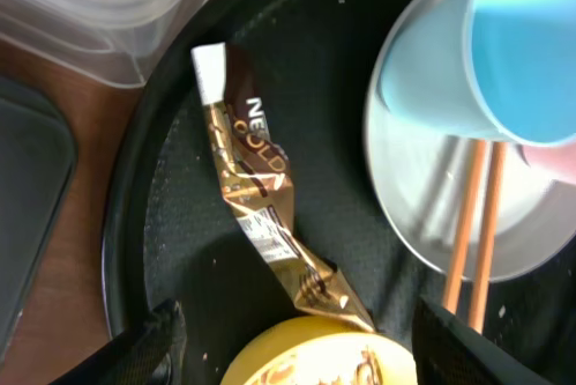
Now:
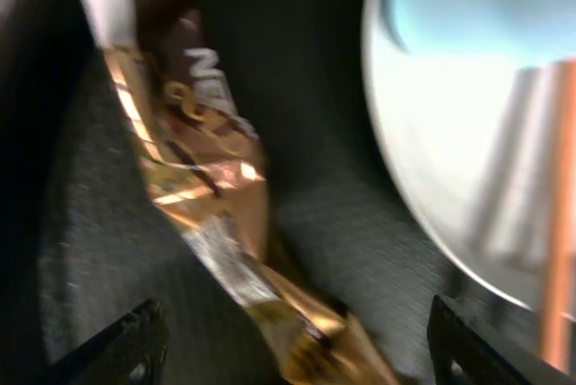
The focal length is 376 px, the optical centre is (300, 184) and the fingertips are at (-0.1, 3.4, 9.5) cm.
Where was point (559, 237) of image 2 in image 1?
[463, 232]
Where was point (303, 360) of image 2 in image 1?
[307, 294]
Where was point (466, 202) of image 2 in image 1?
[412, 206]
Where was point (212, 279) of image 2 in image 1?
[252, 245]
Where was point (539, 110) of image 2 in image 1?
[461, 152]
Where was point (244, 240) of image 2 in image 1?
[281, 222]
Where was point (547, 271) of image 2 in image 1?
[455, 251]
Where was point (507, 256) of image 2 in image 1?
[433, 241]
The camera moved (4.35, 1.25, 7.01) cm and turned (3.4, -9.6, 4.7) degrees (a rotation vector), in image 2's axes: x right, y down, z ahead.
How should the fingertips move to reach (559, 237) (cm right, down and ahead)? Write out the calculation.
Same point in image 1: (463, 232)
Lens distortion: small
With the camera's turn undone = (463, 232) rotated by (-3.4, 9.6, -4.7) degrees = (551, 243)
Disparity in x = 551 - 559 = -8 px, too small to triangulate
Estimated depth ≈ 12.9 cm
Right of the camera = (x - centre x) * depth / focal length = (559 - 300) * 12.9 / 376 = 8.9 cm
Down from the camera = (y - centre y) * depth / focal length = (237 - 184) * 12.9 / 376 = 1.8 cm
From the fingertips = (right, down, depth) - fingertips = (8.9, 1.8, 12.9) - (-0.1, 3.4, 9.5) = (9.0, -1.6, 3.4) cm
Between the fingers? no
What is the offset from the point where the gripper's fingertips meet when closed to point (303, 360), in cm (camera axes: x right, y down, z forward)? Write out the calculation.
Same point in image 1: (307, 294)
Lens distortion: small
With the camera's turn undone = (307, 294) rotated by (-3.4, 9.6, -4.7) degrees = (382, 318)
Disparity in x = 382 - 303 = 79 px
Pixels from centre = 382 - 300 = 82 px
Depth = (focal length * move right - pixels from centre * move ahead) / disparity = (376 * 4.35 - 82 * 7.01) / 79 = (1635.6 - 574.82) / 79 = 1060.78 / 79 = 13.4 cm
Right of the camera = (x - centre x) * depth / focal length = (303 - 300) * 13.4 / 376 = 0.1 cm
Down from the camera = (y - centre y) * depth / focal length = (360 - 184) * 13.4 / 376 = 6.3 cm
From the fingertips = (right, down, depth) - fingertips = (0.1, 6.3, 13.4) - (-0.1, 3.4, 9.5) = (0.2, 2.9, 3.9) cm
Between the fingers? no
